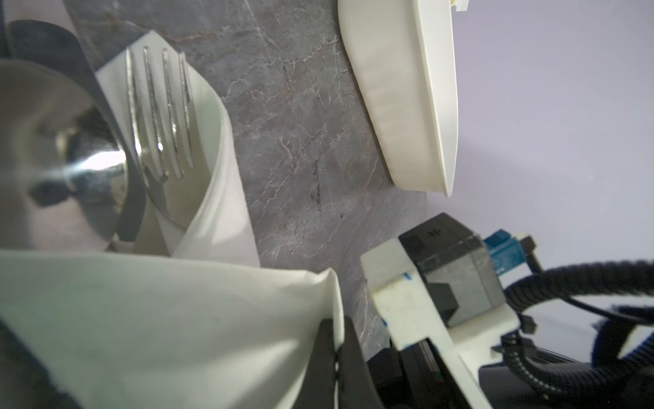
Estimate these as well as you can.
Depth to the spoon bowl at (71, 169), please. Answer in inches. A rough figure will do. 3 inches from the camera.
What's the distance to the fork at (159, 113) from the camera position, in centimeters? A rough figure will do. It's roughly 9 centimeters from the lens.
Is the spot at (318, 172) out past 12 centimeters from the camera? Yes.
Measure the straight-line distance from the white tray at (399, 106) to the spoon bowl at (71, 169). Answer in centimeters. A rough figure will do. Around 20 centimeters.
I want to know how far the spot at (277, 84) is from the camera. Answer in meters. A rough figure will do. Its depth is about 0.13 meters.
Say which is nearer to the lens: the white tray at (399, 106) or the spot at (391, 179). The white tray at (399, 106) is nearer the lens.
